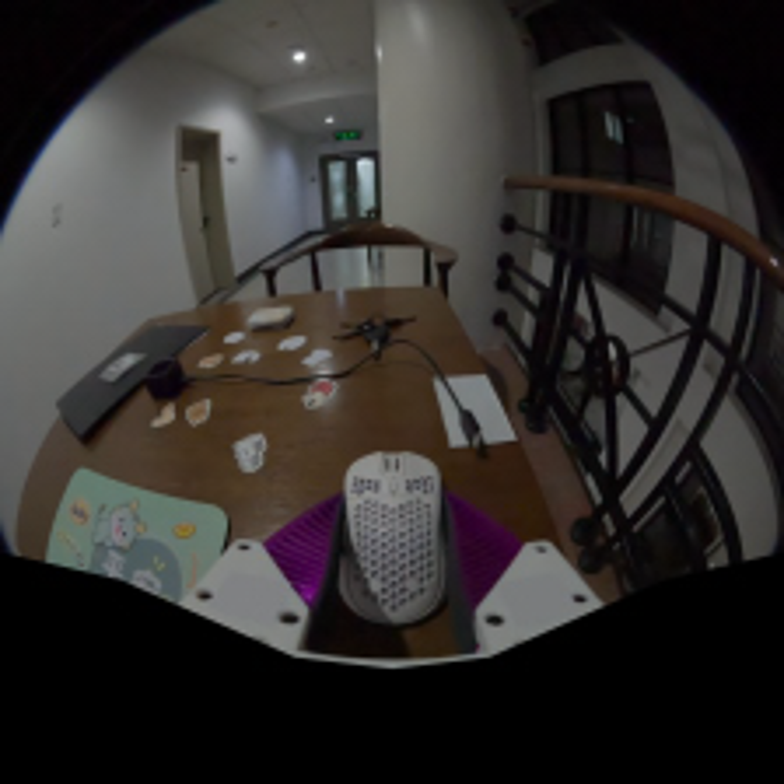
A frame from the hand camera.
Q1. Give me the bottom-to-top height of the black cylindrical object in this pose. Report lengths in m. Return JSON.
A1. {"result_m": 0.030}

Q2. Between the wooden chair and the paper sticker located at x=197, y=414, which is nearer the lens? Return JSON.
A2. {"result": "paper sticker"}

